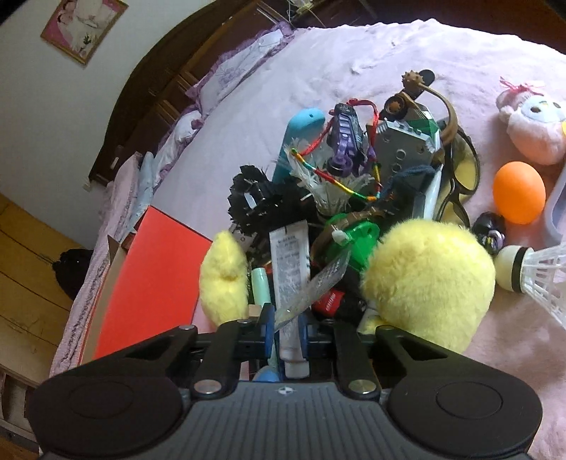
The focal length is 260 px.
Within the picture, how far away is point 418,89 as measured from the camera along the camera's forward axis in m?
0.161

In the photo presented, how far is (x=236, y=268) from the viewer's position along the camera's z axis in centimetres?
24.2

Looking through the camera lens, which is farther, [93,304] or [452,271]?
[93,304]

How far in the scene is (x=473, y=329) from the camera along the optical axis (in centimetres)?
9.2

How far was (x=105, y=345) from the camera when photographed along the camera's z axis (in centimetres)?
25.1

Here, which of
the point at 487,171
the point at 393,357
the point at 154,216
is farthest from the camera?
the point at 154,216

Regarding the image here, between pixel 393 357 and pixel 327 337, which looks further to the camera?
pixel 327 337

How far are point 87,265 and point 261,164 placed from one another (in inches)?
98.68

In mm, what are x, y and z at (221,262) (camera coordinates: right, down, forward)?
(-60, 15, 240)

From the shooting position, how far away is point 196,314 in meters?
0.345

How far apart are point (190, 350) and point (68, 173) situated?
261.4cm

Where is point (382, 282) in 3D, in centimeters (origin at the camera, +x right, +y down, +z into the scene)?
(4.0, 1.5, 10.5)

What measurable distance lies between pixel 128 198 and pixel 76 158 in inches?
41.24

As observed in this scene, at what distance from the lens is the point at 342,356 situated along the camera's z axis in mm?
71

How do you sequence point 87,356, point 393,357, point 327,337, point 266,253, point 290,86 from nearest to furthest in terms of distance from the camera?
point 393,357, point 327,337, point 266,253, point 87,356, point 290,86

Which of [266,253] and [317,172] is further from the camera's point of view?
[266,253]

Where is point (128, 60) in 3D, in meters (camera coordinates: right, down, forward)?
(-1.122, -1.326, 1.264)

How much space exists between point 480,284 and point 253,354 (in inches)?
3.98

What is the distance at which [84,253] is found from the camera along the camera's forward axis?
6.922 ft

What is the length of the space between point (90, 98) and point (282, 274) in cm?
221.8

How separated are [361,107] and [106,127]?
2109 millimetres

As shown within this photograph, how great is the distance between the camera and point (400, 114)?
162mm

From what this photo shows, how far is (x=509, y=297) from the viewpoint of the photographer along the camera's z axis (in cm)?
11.1
